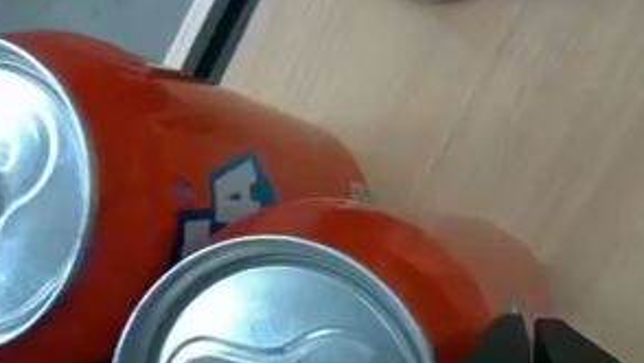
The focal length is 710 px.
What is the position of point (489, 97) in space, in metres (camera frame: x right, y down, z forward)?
(0.052, -0.026, 0.217)

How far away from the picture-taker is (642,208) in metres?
0.20

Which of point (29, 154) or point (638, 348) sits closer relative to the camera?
point (29, 154)

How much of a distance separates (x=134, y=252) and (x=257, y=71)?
134mm

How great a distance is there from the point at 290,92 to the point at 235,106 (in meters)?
0.08

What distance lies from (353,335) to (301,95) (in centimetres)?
15.0

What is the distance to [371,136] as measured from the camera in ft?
0.76

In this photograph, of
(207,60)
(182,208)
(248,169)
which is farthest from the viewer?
(207,60)

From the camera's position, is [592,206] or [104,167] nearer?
[104,167]

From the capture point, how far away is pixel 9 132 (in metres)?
0.13

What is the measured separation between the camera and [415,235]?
4.53 inches

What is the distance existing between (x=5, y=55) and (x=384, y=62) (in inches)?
4.96

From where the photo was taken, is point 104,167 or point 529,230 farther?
point 529,230

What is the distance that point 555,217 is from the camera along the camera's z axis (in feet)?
0.68

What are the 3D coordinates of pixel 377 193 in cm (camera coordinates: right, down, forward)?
(1.8, 0.4, 22.7)

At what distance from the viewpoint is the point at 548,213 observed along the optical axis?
0.678ft

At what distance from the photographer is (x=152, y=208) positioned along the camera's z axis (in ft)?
0.41

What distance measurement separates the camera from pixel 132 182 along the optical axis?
0.409 feet

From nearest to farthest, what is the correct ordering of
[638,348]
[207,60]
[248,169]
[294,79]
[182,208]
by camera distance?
[182,208] → [248,169] → [638,348] → [294,79] → [207,60]

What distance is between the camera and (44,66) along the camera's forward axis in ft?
0.41

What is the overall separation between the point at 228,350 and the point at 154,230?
31 millimetres

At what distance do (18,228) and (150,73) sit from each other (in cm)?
3.7

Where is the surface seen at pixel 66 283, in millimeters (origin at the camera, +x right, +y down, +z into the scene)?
(-39, 16, 120)
